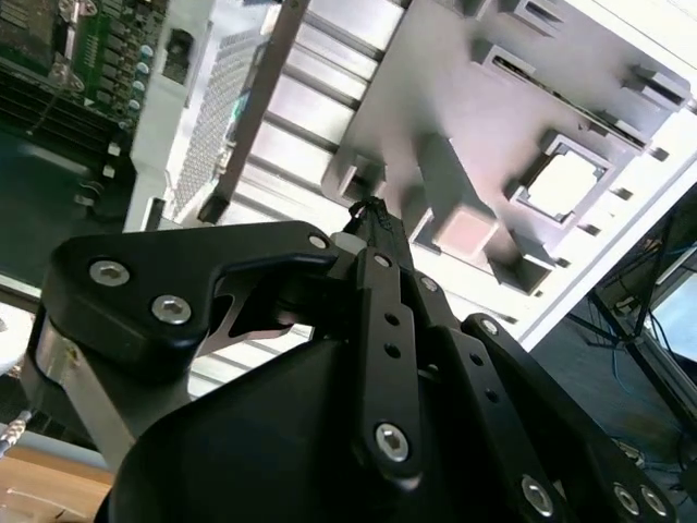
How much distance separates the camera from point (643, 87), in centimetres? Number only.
29.9
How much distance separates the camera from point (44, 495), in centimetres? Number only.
86.5
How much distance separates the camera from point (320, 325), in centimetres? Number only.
11.5
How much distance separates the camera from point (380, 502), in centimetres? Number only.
6.1
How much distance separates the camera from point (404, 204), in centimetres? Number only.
38.0
